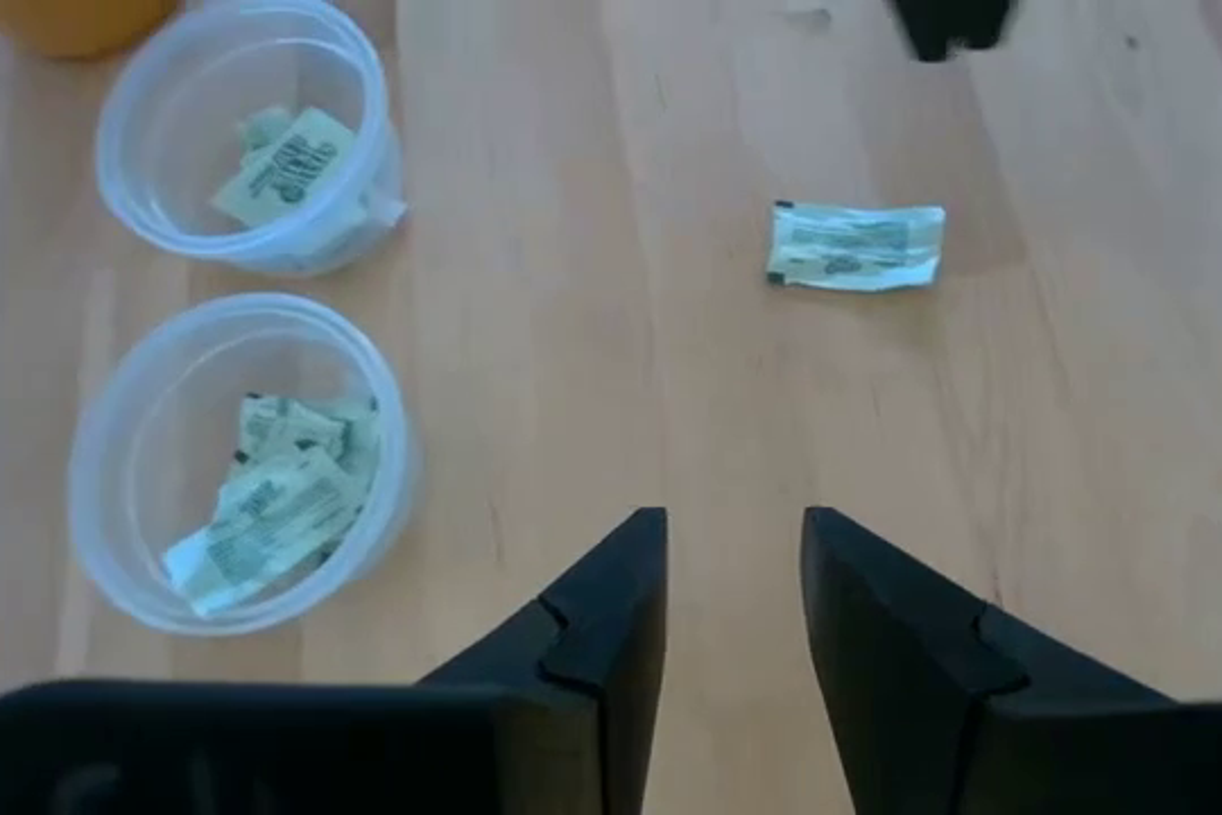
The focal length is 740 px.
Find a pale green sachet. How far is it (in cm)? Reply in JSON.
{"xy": [852, 250], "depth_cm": 27.0}
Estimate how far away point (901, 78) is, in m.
0.295
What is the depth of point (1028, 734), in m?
0.050
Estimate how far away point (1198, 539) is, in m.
0.238
